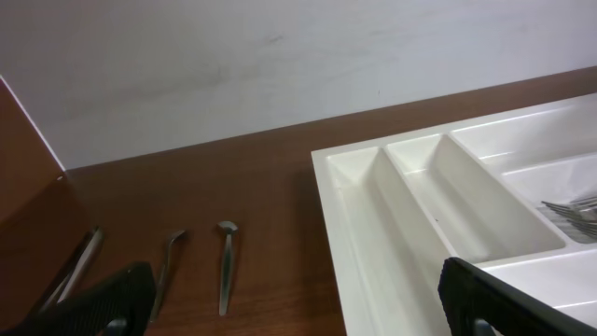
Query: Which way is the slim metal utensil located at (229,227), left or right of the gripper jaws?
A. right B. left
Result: B. left
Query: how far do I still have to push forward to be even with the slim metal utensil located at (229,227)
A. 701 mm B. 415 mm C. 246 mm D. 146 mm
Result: C. 246 mm
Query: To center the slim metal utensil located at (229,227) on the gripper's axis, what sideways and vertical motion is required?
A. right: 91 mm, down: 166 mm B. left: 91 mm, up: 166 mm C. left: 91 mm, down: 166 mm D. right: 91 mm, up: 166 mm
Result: C. left: 91 mm, down: 166 mm
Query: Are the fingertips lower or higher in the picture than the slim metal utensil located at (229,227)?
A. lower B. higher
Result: A. lower
